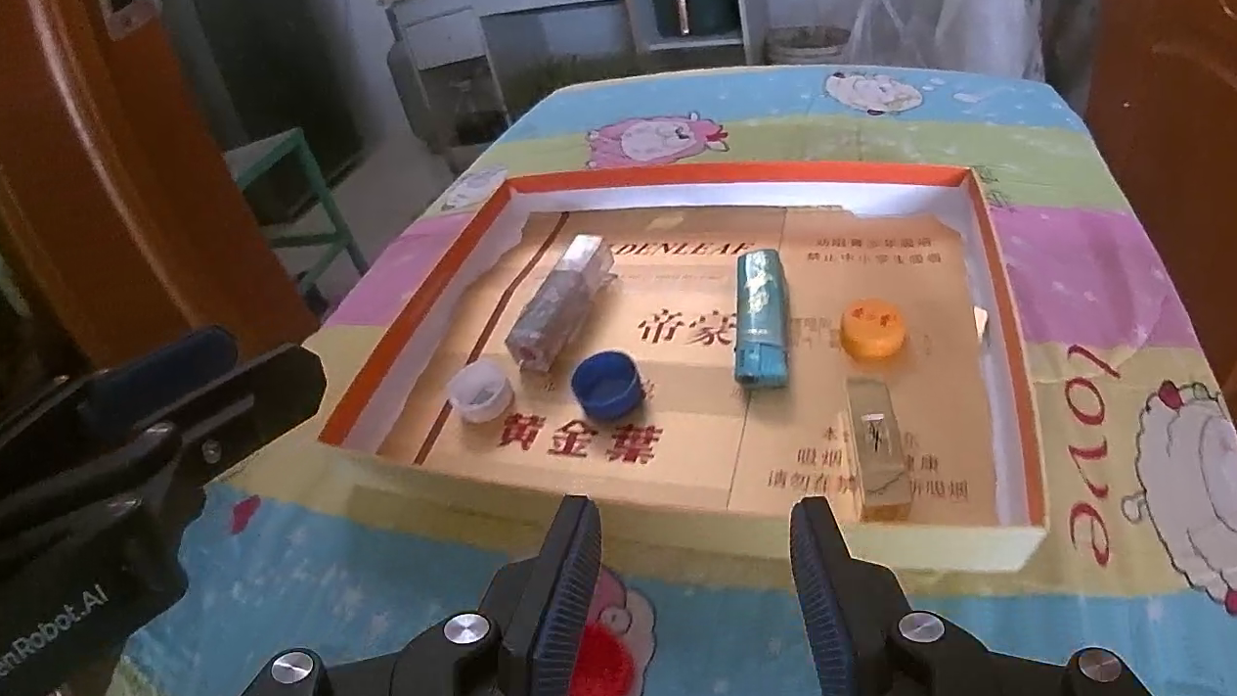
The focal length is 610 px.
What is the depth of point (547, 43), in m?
1.876
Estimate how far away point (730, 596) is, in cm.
19.9
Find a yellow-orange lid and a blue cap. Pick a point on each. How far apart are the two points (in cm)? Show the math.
Yellow-orange lid: at (870, 324), depth ≈ 25.9 cm
Blue cap: at (604, 381), depth ≈ 26.6 cm
Gap across the image ≈ 12.0 cm
Depth gap = 26.6 - 25.9 = 0.7 cm
Distance = sqrt(gap across the image^2 + depth gap^2) = sqrt(12.0^2 + 0.7^2) = 12.0 cm
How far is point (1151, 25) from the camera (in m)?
0.561
